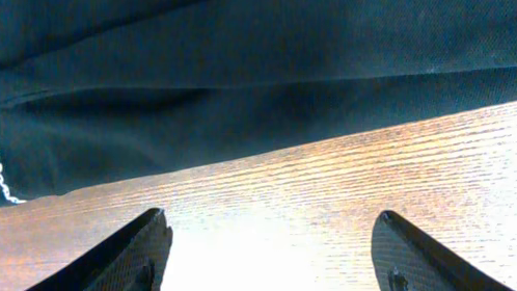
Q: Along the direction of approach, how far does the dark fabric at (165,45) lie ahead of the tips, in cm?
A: 12.2 cm
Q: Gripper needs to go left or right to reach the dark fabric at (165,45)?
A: Left
